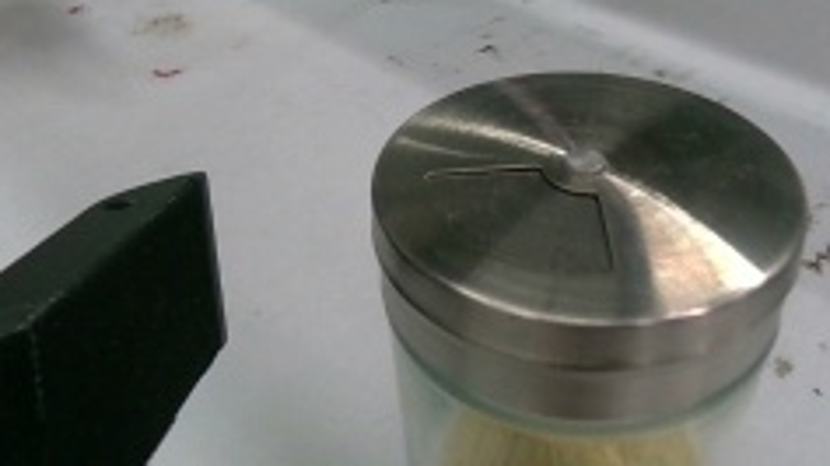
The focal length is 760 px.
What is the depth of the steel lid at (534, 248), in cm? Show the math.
True size ≈ 4.4 cm
Endpoints: (376, 248), (800, 248)
Apparent size = 800 - 376 = 424 px
Depth = focal length * true size / apparent size = 760 * 4.4 / 424 = 7.9 cm
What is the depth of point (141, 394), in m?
0.075
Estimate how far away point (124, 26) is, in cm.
35.8
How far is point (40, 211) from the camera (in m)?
0.240
